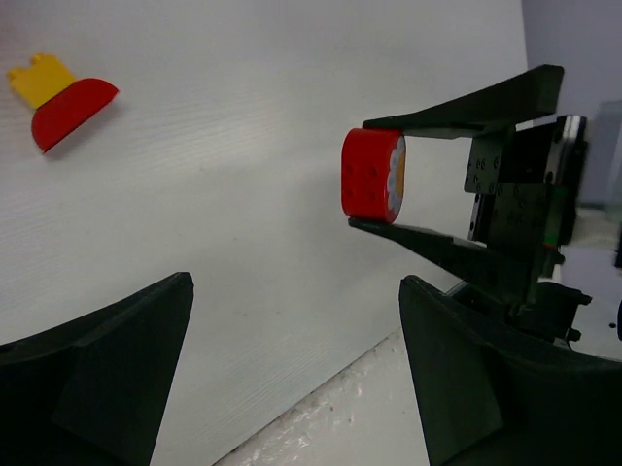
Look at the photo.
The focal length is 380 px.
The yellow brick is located 211mm from the end effector's fingertips.
